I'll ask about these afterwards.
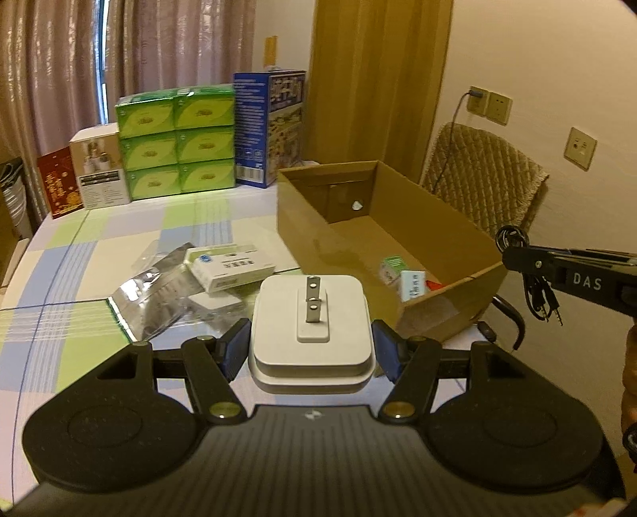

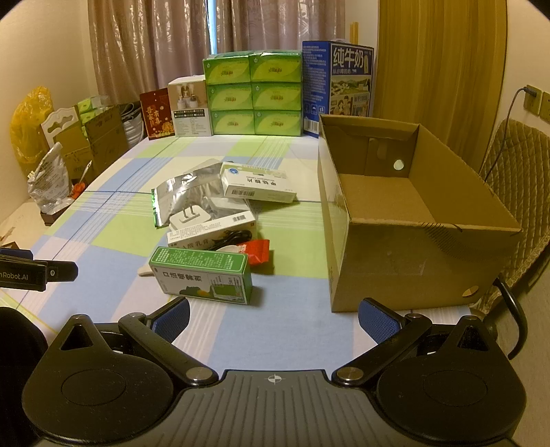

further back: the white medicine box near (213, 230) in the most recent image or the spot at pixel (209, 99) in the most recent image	spot at pixel (209, 99) in the most recent image
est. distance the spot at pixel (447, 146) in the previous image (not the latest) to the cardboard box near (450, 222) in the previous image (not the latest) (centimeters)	55.8
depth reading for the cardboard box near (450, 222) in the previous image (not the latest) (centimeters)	42.8
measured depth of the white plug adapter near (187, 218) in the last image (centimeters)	37.2
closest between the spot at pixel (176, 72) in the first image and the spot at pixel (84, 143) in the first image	spot at pixel (84, 143) in the first image
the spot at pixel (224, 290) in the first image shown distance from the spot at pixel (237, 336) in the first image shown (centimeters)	28.2
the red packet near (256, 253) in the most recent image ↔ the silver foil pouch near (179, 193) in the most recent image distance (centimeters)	19.1
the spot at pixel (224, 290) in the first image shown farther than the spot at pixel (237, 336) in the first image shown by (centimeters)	26.8
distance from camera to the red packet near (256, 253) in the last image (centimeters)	32.5
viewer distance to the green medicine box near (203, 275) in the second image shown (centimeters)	26.7
